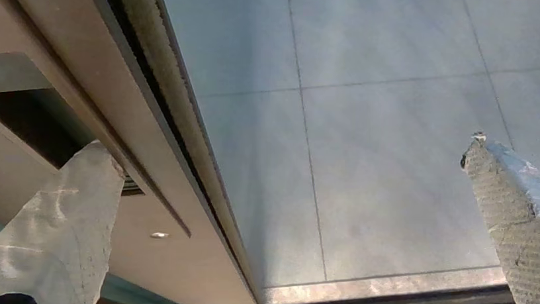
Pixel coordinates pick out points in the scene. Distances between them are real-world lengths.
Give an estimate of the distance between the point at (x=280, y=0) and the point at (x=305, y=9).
0.09 metres

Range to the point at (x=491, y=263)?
1.09 metres

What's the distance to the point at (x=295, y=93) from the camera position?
1.35 metres

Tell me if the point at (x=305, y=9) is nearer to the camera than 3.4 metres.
yes

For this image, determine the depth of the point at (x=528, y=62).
1.36 metres

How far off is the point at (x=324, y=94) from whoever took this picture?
1.34 metres

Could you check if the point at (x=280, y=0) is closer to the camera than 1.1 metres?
no

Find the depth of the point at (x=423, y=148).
1.26 metres

